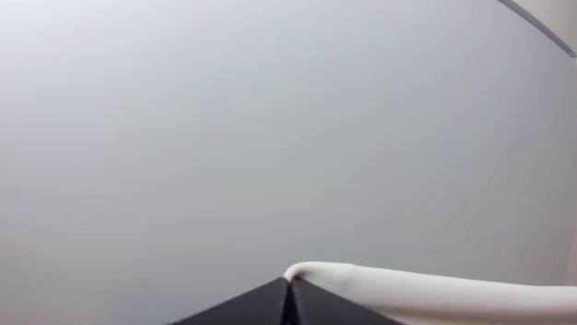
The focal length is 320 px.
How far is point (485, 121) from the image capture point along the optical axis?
51.4 cm

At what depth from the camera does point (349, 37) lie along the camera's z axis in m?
0.486

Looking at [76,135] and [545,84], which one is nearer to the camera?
[76,135]

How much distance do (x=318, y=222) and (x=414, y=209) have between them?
15.6 cm

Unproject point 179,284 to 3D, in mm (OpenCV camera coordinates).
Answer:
(-145, 157, 378)

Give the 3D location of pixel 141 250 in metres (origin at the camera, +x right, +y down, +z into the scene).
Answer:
(-0.195, 0.112, 0.377)

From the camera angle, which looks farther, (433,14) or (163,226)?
(433,14)

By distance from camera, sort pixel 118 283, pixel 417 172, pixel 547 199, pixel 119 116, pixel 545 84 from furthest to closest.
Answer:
1. pixel 545 84
2. pixel 547 199
3. pixel 417 172
4. pixel 119 116
5. pixel 118 283

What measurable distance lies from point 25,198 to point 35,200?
0.073ft

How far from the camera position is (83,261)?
0.358 m

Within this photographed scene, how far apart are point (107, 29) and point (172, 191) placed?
0.291 metres

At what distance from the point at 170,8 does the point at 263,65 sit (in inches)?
7.22

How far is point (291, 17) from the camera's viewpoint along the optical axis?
474 mm

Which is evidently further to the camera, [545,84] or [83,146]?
[545,84]

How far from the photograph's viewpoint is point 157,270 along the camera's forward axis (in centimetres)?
37.6

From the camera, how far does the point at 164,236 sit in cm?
38.6

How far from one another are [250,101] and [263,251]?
0.206 m

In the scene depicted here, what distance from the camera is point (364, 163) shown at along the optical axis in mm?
453

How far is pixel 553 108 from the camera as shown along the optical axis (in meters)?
0.575

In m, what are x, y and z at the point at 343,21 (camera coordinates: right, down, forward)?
(0.090, -0.237, 0.490)

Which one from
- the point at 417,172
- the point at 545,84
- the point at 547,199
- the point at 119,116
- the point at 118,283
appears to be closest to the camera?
the point at 118,283

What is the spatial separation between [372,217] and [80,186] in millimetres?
420

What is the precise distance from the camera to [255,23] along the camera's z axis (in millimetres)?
461
